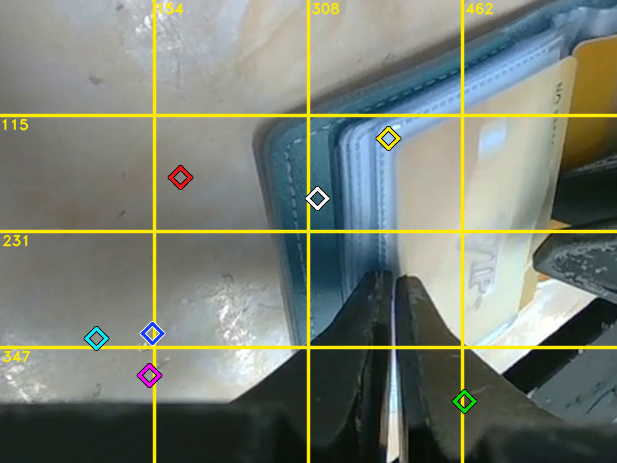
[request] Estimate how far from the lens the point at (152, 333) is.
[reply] 12.8 cm
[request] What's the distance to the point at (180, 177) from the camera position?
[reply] 11.2 cm
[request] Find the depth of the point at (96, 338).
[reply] 12.0 cm
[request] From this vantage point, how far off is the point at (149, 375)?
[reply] 13.3 cm
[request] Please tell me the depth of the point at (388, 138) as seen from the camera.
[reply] 12.1 cm
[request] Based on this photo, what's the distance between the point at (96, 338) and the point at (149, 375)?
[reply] 1.7 cm
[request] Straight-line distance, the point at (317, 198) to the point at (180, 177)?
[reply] 2.9 cm
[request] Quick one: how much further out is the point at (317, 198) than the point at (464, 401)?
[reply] 5.2 cm
